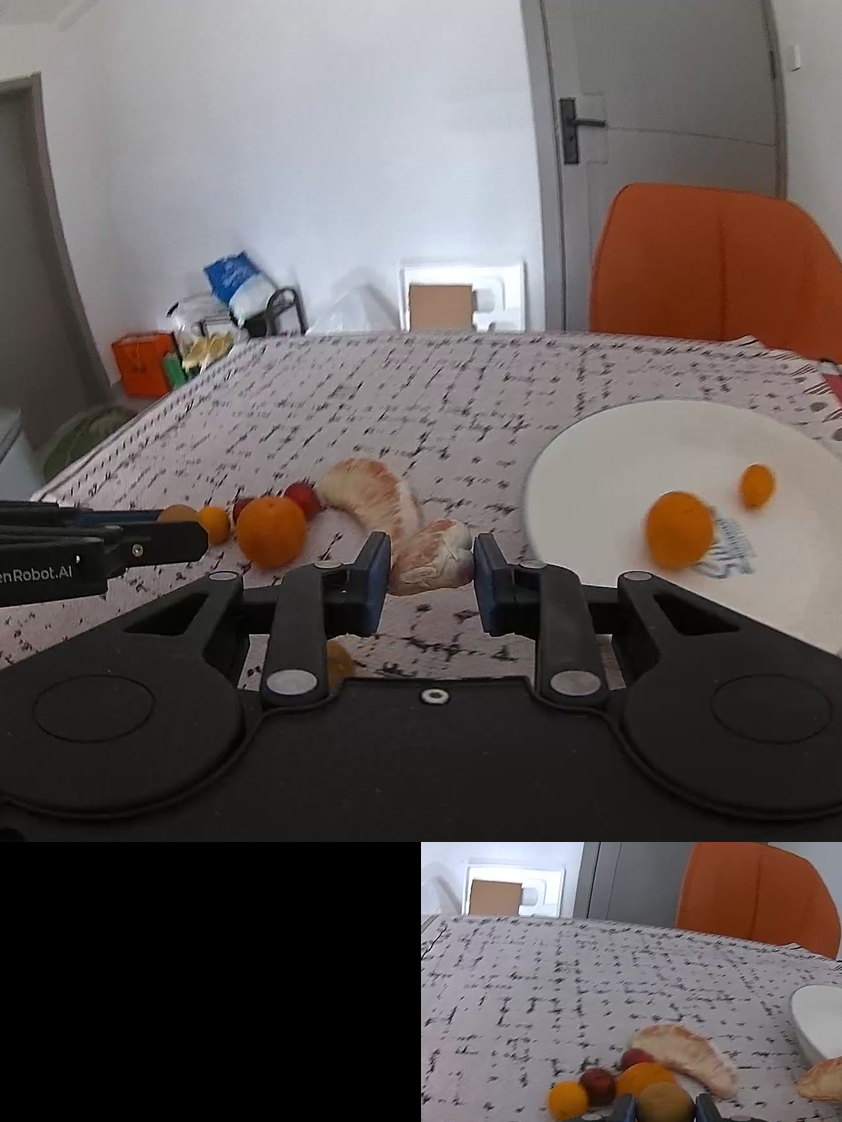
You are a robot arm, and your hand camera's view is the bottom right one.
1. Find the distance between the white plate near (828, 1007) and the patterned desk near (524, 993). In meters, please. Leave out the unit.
0.322
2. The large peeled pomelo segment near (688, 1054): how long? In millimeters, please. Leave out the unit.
84
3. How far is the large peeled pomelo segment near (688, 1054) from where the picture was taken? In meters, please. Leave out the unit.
0.278
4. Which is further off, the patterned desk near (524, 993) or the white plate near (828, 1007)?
white plate
